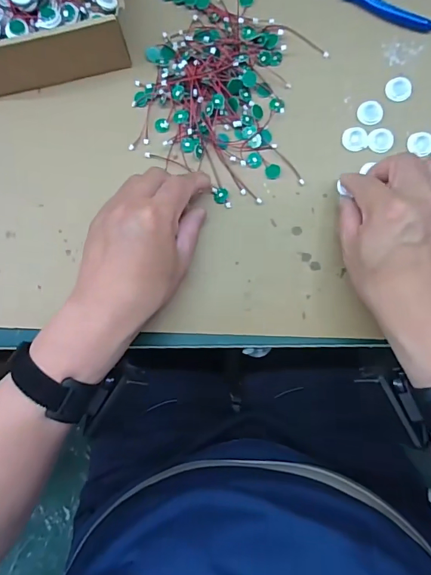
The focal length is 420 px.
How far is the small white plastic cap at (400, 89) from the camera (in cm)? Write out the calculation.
Edges: (384, 89), (412, 89)
Physical size ≈ 2.7 cm
Size in pixels = 412 - 384 = 28 px
Depth = focal length * physical size / size in pixels = 420 * 2.7 / 28 = 40.5 cm
